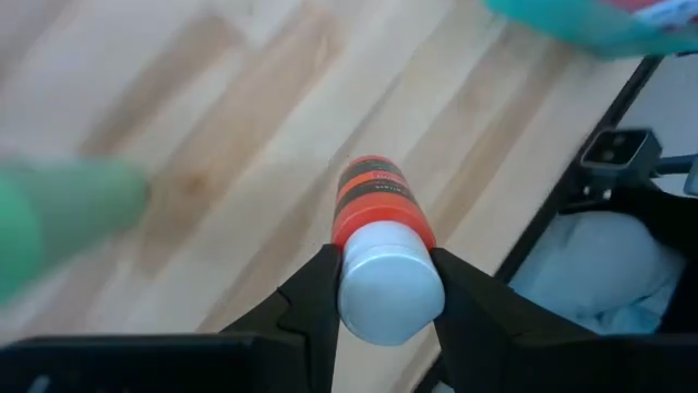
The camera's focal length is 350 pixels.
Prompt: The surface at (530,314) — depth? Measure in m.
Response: Depth: 0.06 m.

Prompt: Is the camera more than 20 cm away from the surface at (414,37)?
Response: Yes

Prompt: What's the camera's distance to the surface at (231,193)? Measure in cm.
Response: Roughly 25 cm.

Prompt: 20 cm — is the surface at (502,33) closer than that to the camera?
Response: No

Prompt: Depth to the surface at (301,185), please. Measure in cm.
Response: The surface at (301,185) sits about 26 cm away.

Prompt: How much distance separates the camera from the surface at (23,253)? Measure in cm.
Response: Estimated at 10 cm.

